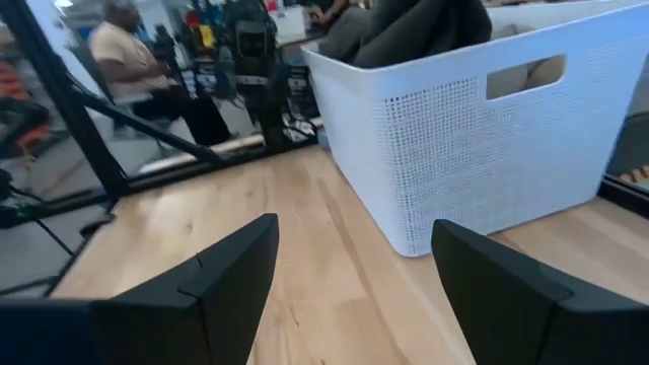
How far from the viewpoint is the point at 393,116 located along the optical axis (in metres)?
0.288

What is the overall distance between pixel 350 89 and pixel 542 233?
0.268 meters

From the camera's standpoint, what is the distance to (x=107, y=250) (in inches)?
20.73

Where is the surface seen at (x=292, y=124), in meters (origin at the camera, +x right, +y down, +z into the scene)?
(-0.075, -0.143, 0.791)

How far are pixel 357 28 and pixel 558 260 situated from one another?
35.7 cm

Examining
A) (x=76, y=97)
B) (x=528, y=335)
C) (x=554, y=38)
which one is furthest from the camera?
(x=76, y=97)

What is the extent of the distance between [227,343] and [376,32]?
0.342 meters

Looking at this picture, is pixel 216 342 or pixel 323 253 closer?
pixel 216 342

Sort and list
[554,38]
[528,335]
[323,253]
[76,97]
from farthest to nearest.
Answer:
[76,97], [323,253], [554,38], [528,335]

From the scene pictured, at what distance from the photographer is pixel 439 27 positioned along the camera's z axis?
12.28 inches

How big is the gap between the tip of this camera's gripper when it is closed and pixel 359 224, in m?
0.348

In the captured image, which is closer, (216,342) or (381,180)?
(216,342)

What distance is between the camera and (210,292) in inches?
2.43

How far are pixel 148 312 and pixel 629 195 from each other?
0.503 metres

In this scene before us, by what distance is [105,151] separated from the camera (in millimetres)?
654

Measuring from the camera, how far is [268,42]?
20.63 inches

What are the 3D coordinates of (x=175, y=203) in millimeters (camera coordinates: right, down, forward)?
(-284, 37, 631)

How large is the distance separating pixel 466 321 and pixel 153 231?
569 millimetres

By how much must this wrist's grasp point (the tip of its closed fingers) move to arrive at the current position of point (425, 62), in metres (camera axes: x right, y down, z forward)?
(0.073, -0.118, 0.160)

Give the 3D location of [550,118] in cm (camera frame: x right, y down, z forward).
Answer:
(22.6, -6.6, 32.7)

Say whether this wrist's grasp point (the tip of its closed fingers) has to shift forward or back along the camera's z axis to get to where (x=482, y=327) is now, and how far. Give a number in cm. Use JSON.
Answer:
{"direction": "back", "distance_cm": 3.0}

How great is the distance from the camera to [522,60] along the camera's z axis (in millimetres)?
289

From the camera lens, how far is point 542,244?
353 mm

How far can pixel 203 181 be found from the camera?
0.694 meters

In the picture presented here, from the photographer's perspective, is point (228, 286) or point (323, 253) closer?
point (228, 286)

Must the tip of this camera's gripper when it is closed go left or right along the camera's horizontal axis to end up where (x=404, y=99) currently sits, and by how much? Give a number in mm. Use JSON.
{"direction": "right", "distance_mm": 58}

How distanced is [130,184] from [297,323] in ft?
1.872
